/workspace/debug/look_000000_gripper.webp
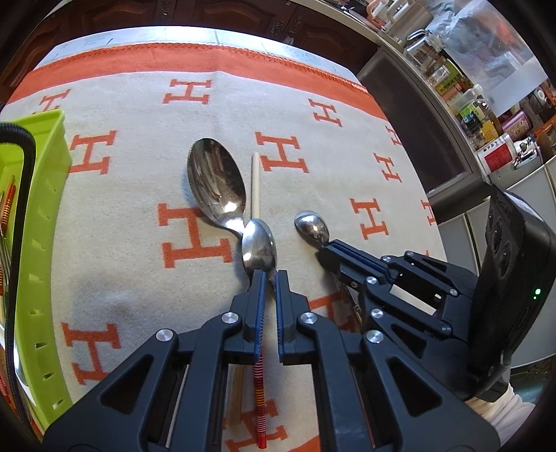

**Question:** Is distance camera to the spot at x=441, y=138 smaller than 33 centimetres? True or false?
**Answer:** False

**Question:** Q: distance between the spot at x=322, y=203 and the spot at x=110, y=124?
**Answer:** Roughly 20.8 centimetres

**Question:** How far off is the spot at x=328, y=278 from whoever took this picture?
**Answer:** Roughly 16.5 centimetres

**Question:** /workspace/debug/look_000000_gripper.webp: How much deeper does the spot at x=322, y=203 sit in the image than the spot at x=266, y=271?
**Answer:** Roughly 5.6 centimetres

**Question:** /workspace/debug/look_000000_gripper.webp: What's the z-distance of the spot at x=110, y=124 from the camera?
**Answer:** Roughly 13.3 centimetres

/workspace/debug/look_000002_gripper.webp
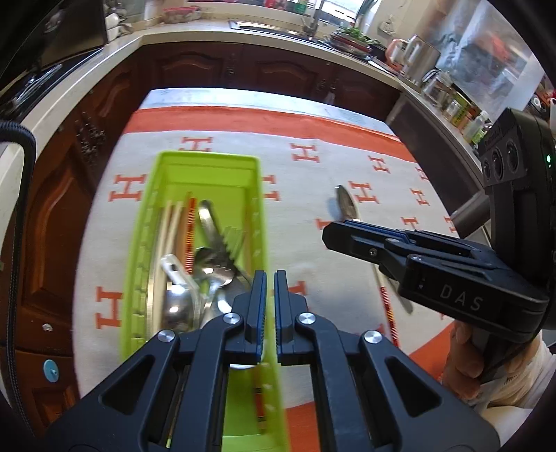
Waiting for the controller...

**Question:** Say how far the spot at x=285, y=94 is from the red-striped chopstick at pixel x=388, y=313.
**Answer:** Roughly 80.8 centimetres

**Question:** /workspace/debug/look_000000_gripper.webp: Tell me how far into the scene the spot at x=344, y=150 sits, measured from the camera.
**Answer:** Roughly 23.8 centimetres

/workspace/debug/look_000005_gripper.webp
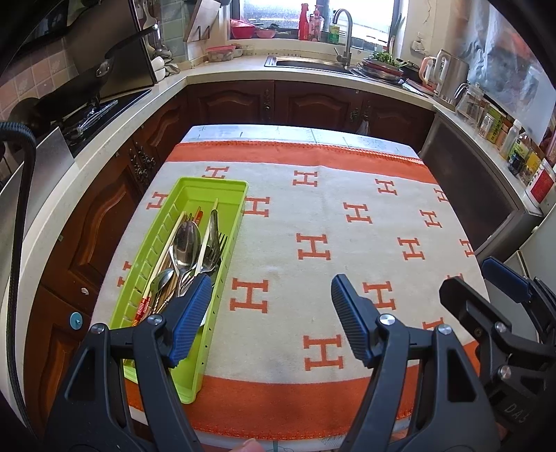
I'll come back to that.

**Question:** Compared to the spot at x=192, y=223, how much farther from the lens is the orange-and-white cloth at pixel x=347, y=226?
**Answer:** Roughly 6.8 centimetres

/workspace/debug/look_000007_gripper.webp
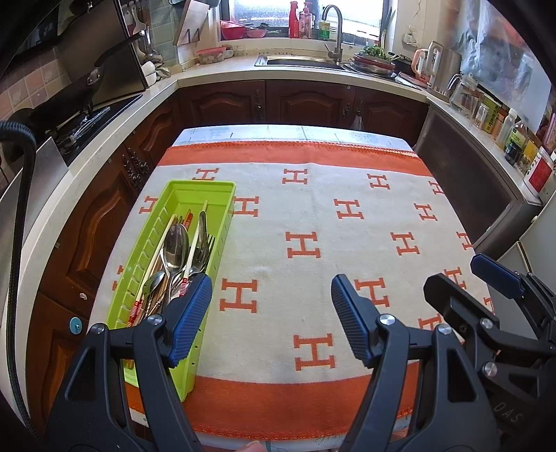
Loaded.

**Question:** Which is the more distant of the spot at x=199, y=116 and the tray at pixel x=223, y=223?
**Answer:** The spot at x=199, y=116

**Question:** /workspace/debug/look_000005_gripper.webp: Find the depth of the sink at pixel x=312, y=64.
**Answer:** Roughly 89.4 centimetres

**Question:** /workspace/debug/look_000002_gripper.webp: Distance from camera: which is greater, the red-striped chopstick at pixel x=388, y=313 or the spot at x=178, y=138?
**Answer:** The spot at x=178, y=138

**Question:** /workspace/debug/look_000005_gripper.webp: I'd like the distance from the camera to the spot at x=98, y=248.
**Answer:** Roughly 34.2 centimetres

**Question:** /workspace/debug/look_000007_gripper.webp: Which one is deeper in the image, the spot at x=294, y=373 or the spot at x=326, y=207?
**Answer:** The spot at x=326, y=207

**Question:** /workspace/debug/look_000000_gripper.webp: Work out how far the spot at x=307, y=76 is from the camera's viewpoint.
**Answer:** Roughly 28.5 centimetres

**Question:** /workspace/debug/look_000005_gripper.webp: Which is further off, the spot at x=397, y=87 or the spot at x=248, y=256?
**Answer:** The spot at x=397, y=87

